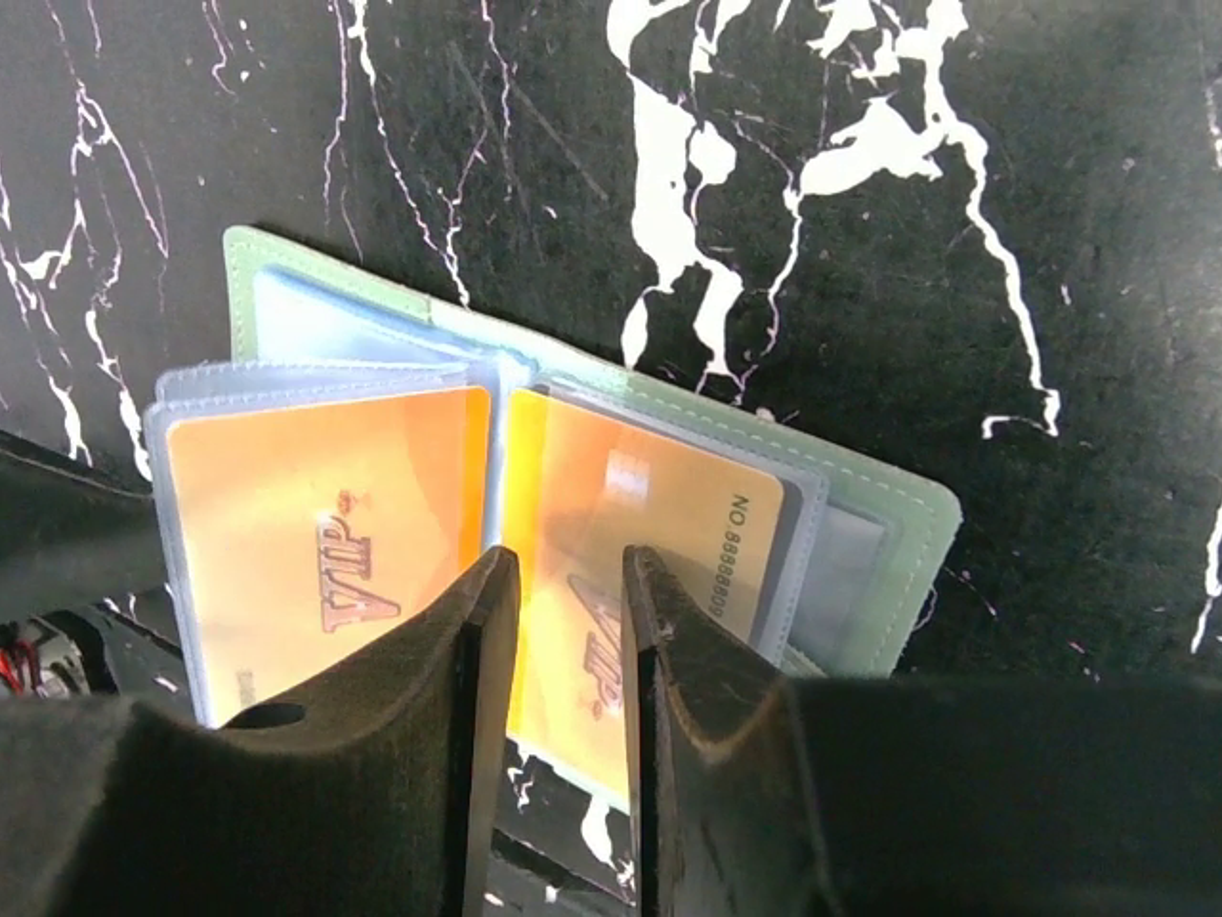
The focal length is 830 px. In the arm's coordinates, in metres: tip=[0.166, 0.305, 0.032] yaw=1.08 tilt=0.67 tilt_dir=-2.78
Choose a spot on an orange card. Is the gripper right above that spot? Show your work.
Orange card: at (329, 491)
Spot straight below the gripper: (595, 538)
Offset right in the picture ≈ -0.034 m
Offset up in the picture ≈ 0.015 m
Picture right, in the arm's axes = (cos(yaw), sin(yaw)) = (cos(1.08), sin(1.08)) = (0.471, 0.882)
Picture up, in the arm's axes = (-sin(yaw), cos(yaw)) = (-0.882, 0.471)
Move = offset right · picture right + offset up · picture up = -0.034 · (0.471, 0.882) + 0.015 · (-0.882, 0.471) = (-0.029, -0.023) m
Goal = tip + move = (0.166, 0.305) + (-0.029, -0.023) = (0.137, 0.282) m
Length of the move = √((-0.029)² + (-0.023)²) = 0.037 m
Lined up (within 0.02 m)? 0.037 ≥ 0.02, so no
